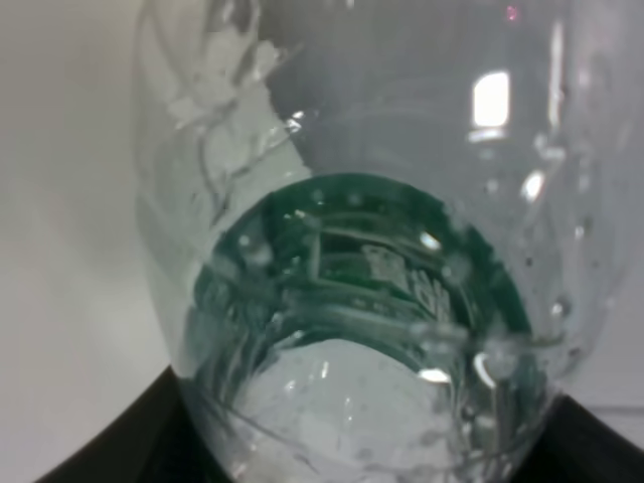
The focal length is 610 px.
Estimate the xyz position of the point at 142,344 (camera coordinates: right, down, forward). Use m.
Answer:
(-0.069, 0.039, 0.234)

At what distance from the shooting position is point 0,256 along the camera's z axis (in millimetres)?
208

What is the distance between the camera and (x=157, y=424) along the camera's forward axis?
0.105m

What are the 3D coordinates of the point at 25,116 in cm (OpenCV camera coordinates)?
(-10.6, -4.4, 22.0)

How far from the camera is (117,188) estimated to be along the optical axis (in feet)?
0.787

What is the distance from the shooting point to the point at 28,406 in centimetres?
20.6

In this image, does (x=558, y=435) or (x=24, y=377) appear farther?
(x=24, y=377)

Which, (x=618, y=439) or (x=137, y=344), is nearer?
(x=618, y=439)

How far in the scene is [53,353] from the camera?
0.702 feet

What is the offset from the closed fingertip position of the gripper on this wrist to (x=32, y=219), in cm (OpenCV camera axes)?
(-10.4, -3.7, 9.6)

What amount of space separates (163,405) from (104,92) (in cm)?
16.9

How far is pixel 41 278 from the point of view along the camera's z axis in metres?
0.216

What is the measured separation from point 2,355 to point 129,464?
0.435 ft

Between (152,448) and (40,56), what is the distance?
178mm

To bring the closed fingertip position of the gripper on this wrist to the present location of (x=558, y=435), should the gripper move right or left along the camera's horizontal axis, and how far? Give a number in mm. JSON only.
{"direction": "right", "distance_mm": 36}

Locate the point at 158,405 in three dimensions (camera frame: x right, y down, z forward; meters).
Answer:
(-0.029, 0.029, 0.108)

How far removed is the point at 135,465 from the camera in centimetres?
9.4

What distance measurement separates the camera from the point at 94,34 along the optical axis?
0.793 feet

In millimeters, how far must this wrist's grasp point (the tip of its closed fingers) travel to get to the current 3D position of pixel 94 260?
142

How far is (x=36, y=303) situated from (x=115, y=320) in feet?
0.092

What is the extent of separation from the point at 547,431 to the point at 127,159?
0.631 feet

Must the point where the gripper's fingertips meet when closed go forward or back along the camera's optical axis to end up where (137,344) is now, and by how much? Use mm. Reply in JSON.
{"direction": "forward", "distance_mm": 112}

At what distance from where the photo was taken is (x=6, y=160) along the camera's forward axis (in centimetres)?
21.4

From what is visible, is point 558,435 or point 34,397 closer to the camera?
point 558,435
